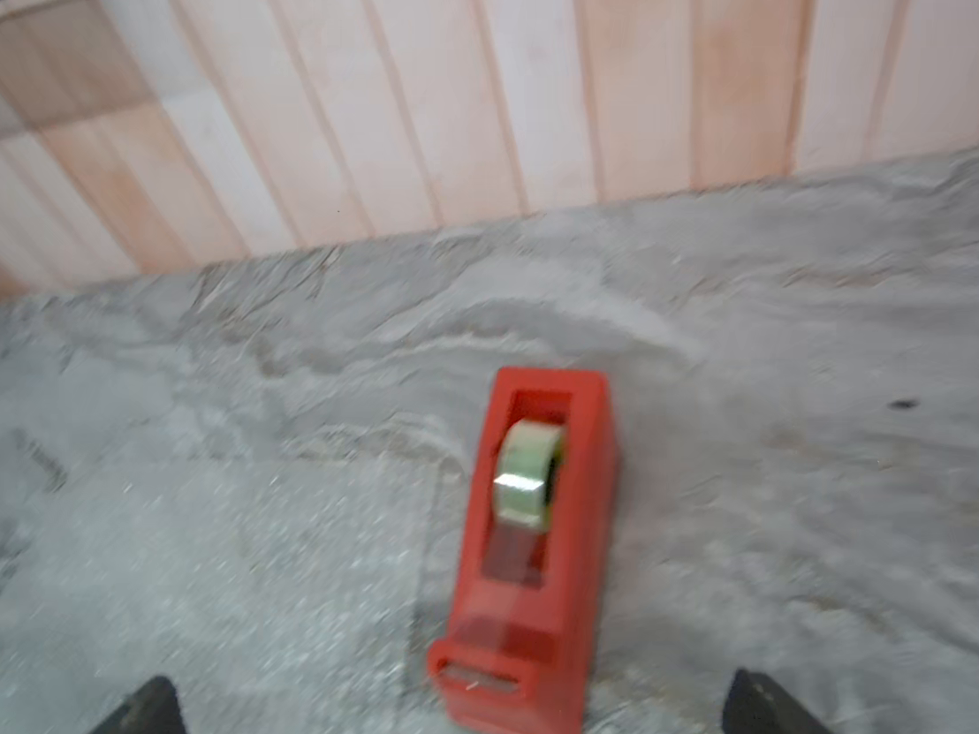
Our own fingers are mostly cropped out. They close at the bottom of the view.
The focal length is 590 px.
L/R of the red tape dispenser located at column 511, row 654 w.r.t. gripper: Right
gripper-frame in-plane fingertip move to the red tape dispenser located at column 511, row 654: 1.8 cm right, 11.8 cm down
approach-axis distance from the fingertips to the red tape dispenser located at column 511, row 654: 10.8 cm
